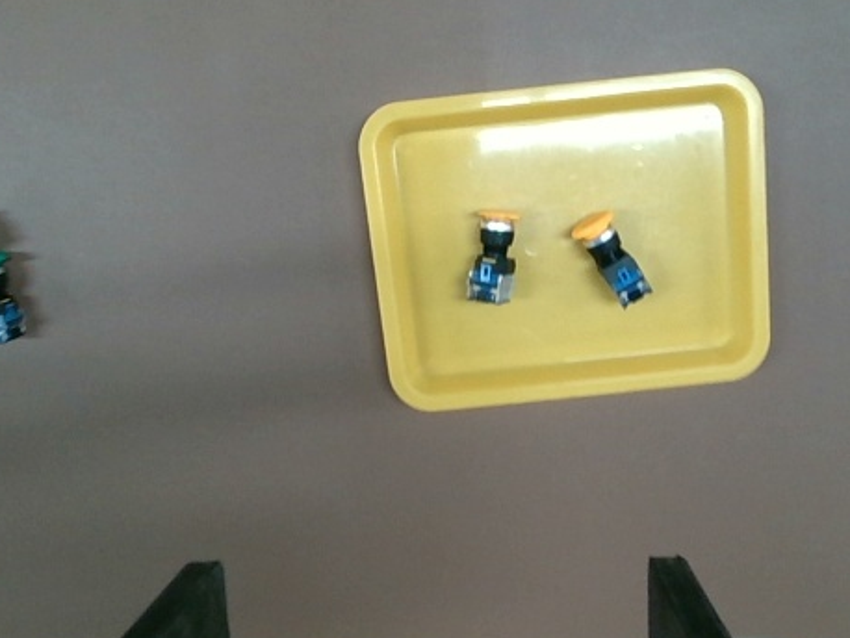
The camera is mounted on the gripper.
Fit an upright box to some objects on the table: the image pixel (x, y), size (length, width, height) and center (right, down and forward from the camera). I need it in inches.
yellow tray: [678, 158]; [13.1, 10.4, 1.0]; [4.8, -2.5, 24.0] in

